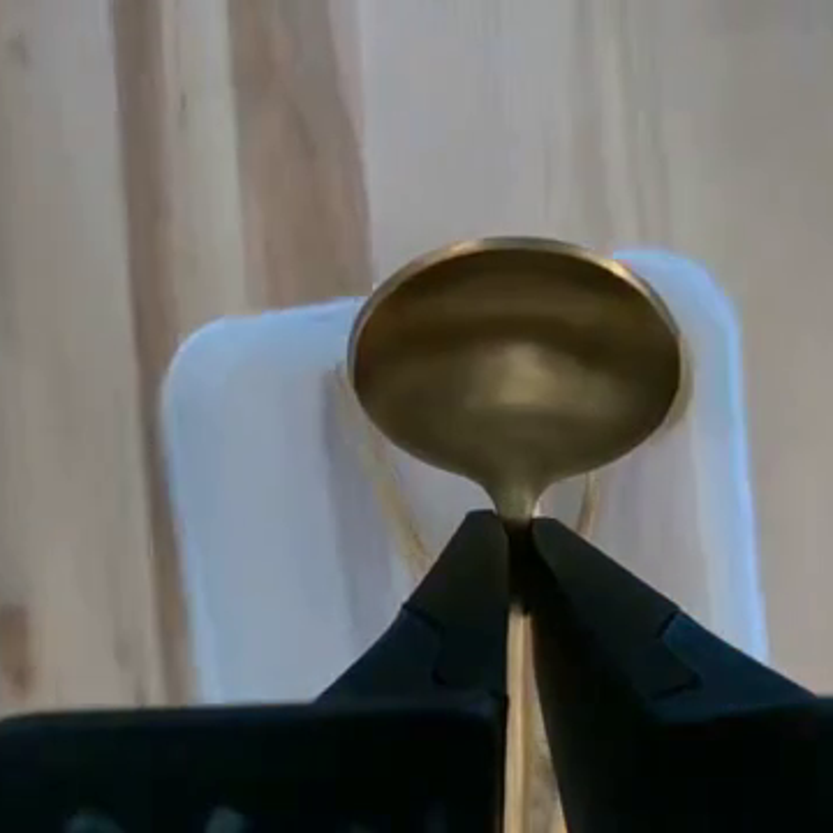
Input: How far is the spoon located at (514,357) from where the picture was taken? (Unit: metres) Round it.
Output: Maybe 0.10 m.
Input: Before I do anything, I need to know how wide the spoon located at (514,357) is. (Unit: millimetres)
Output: 39 mm wide.
